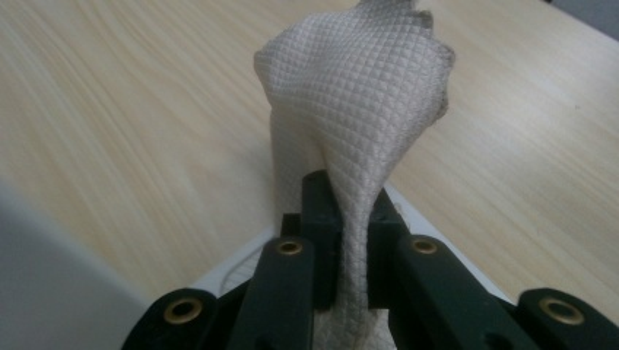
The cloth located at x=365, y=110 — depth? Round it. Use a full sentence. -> The distance between the lens and the cloth located at x=365, y=110 is 0.08 m.
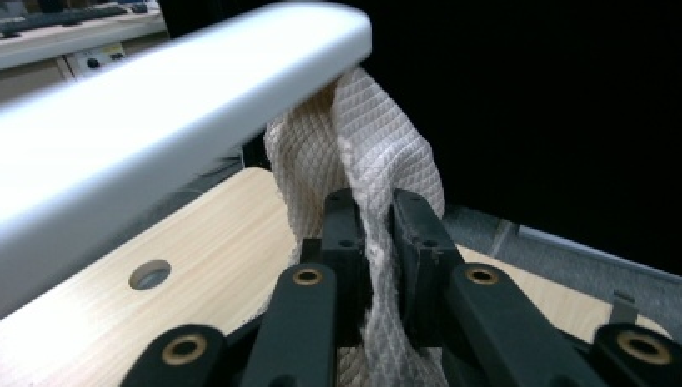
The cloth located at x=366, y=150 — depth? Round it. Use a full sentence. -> The distance between the lens and the cloth located at x=366, y=150 is 0.11 m.
